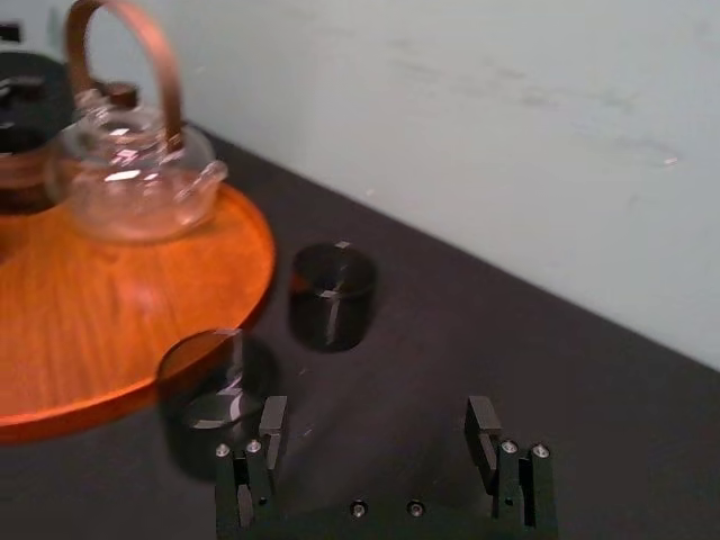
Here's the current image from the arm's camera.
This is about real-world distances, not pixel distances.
Euclidean distance point [143, 388] to point [109, 167] ... 8 inches.
point [423, 95] vs point [143, 388] farther ... Point [423, 95].
range to point [109, 167] ... 14 inches.
camera depth of point [551, 133] ... 16 inches.
shallower of point [419, 437] and point [662, 257] ... Point [419, 437].
